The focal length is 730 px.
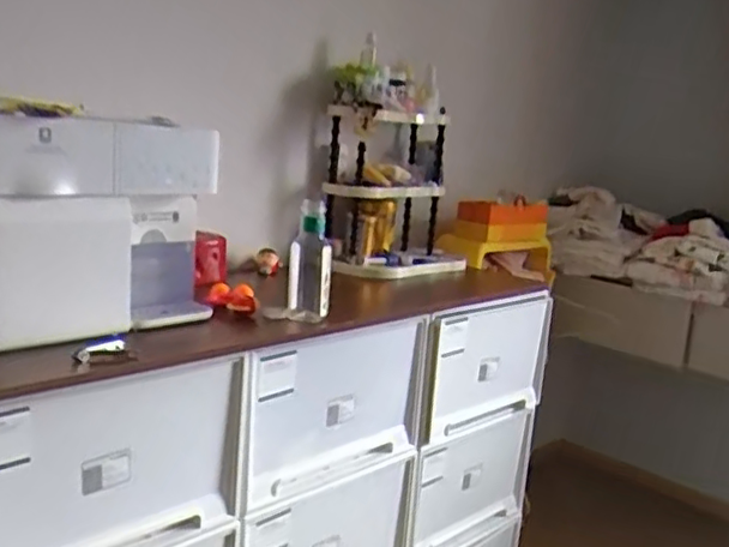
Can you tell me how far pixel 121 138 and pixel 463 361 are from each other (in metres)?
0.84

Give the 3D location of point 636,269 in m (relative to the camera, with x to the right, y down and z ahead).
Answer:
(0.841, -0.013, 2.251)

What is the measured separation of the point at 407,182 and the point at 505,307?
1.217 feet

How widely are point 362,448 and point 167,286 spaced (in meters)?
0.48

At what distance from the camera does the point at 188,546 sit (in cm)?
110.9

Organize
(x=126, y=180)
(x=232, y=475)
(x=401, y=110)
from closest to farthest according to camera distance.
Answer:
(x=126, y=180) < (x=232, y=475) < (x=401, y=110)

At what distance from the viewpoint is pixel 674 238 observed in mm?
2189

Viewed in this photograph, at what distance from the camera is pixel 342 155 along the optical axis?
5.598ft

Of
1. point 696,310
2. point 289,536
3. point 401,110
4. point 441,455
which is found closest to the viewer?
point 289,536

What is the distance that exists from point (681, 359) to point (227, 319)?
1589mm

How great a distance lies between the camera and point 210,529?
1130mm

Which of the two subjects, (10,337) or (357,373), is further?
(357,373)

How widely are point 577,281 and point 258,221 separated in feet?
3.77

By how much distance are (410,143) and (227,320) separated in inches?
29.99

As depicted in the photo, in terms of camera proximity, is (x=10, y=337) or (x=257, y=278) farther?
(x=257, y=278)

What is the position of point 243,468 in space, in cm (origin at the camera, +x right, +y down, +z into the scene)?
(-19.2, 31.1, 115.9)

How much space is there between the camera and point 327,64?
1656 mm

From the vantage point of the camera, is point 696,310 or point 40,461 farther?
point 696,310

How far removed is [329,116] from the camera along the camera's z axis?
165.6cm

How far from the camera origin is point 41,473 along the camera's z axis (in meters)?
0.92

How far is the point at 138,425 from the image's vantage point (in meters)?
1.00

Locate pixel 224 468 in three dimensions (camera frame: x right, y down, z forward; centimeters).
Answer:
(-21.8, 30.3, 113.2)

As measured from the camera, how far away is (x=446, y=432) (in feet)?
5.03
